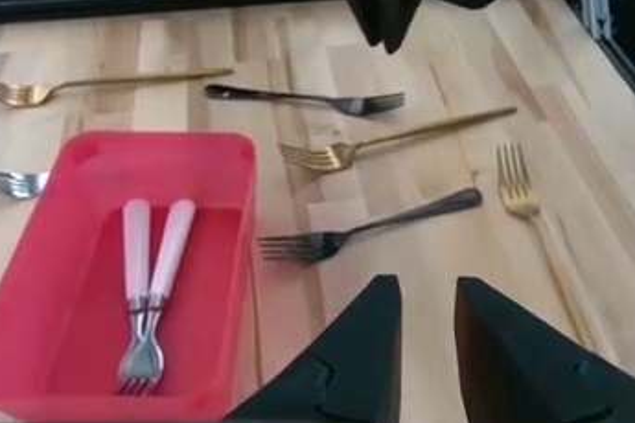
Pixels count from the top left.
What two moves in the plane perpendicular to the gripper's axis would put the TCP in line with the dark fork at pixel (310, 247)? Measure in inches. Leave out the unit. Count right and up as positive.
(-2.2, -4.8)
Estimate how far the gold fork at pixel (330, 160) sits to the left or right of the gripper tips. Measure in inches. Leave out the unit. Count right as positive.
-1.9
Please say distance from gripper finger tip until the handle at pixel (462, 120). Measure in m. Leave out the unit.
0.420
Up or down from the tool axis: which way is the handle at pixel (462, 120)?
down
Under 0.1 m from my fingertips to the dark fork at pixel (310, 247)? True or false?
false
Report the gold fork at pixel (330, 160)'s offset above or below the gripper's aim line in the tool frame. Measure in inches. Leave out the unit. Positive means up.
-3.2
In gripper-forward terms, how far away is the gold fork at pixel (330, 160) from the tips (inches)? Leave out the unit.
14.3
